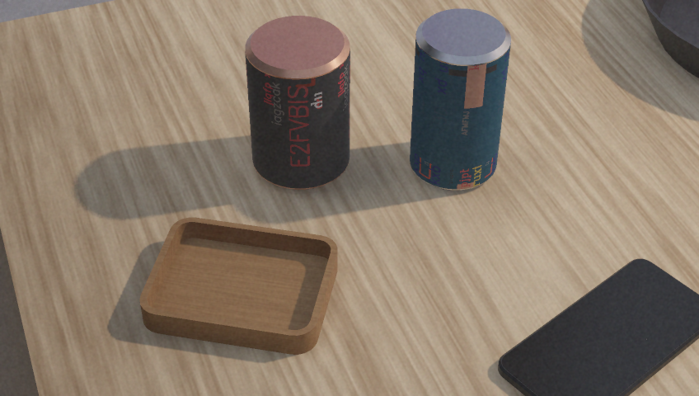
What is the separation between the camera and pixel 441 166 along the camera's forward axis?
85.9 centimetres

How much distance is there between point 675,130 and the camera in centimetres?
93.0

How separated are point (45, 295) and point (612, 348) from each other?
0.38 meters

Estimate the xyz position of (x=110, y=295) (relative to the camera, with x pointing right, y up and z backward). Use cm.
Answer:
(-16.2, -6.6, -79.9)

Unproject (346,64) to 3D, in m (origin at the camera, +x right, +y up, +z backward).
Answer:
(-0.002, 0.093, -0.824)

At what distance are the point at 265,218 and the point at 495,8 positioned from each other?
0.33 meters

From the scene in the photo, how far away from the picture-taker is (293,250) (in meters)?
0.82

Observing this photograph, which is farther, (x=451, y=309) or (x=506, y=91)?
(x=506, y=91)

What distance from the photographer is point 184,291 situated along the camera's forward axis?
0.80m

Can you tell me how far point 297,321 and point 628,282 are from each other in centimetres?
22.5

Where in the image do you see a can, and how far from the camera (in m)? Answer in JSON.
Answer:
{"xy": [458, 97], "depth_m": 0.814}

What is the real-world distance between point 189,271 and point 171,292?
0.02 metres

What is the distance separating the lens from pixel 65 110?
947 mm

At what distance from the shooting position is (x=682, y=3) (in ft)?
3.46

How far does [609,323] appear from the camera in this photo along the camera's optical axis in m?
0.77

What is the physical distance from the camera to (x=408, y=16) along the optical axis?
1046 millimetres

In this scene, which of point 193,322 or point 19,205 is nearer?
point 193,322
